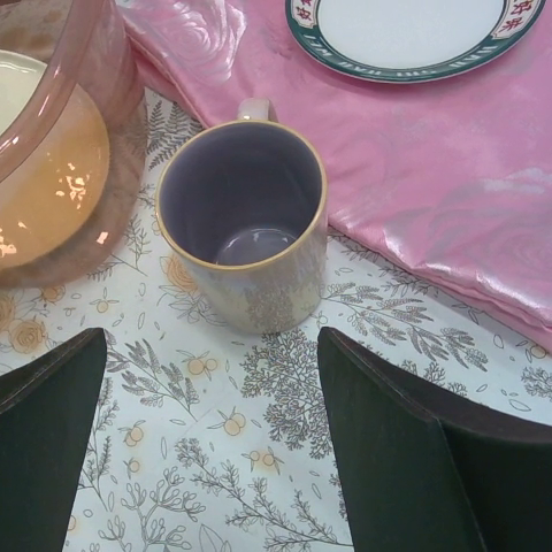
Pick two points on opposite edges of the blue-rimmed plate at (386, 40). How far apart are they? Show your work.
Physical size ≈ 16.0 cm
Opposite edges: (298, 41), (516, 41)
Size in pixels = 516 - 298 = 218 px
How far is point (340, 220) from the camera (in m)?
0.309
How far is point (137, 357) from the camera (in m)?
0.325
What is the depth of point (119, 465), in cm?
29.9
